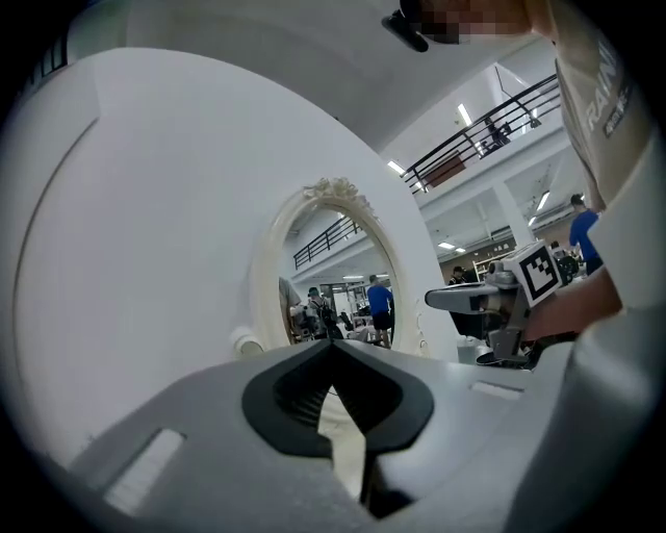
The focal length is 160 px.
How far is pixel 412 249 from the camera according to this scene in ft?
2.62

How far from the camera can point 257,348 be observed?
0.24 m

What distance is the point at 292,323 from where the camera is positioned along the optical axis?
0.32 m

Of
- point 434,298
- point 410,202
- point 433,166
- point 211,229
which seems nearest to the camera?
point 434,298

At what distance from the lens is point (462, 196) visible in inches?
92.91

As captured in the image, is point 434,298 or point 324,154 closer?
point 434,298

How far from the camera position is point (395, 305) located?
583 mm

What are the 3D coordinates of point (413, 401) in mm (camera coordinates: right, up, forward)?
(28, -49, 42)

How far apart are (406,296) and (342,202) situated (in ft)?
1.42

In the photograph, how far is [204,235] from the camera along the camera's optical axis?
0.913ft

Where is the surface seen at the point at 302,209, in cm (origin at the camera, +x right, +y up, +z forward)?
(-8.5, 14.4, 39.9)

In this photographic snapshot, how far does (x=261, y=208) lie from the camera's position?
362mm

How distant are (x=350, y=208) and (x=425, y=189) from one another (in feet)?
11.80

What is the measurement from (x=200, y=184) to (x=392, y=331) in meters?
0.75

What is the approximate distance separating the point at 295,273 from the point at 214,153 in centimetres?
42.7

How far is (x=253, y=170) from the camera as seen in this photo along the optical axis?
38.3cm

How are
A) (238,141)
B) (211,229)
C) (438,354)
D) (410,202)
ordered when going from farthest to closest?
(410,202) > (438,354) > (238,141) > (211,229)

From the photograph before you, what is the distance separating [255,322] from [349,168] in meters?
0.76

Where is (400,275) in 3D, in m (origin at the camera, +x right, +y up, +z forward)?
(0.265, -0.046, 0.605)

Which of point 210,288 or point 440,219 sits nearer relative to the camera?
point 210,288

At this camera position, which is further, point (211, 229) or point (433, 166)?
point (433, 166)

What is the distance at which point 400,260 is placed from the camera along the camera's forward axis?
612 mm

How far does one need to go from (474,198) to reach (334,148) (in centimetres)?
310.6
